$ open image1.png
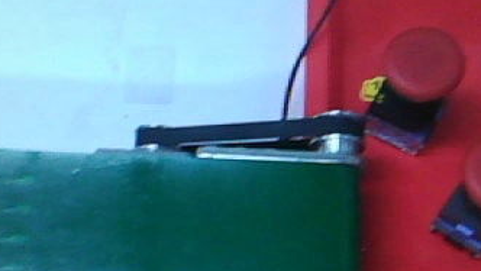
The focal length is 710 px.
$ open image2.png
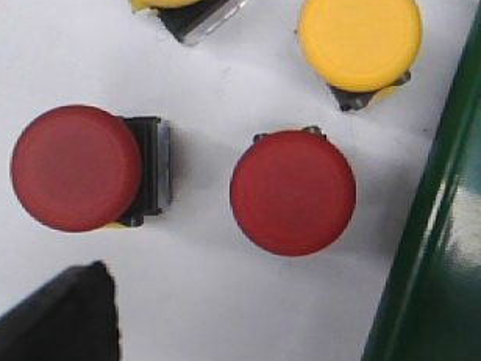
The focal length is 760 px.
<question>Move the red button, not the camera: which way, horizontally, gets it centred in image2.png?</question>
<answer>right</answer>
